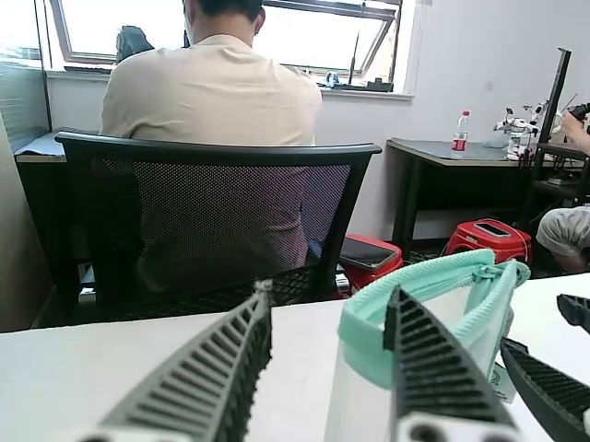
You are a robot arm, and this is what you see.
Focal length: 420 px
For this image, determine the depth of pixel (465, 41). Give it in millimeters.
2149mm.
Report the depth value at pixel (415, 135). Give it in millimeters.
2222mm.
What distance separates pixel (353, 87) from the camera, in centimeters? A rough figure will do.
212cm.
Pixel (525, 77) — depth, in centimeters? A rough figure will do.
224cm.
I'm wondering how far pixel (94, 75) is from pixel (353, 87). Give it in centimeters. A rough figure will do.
119cm.
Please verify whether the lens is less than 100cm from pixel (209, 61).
Yes.
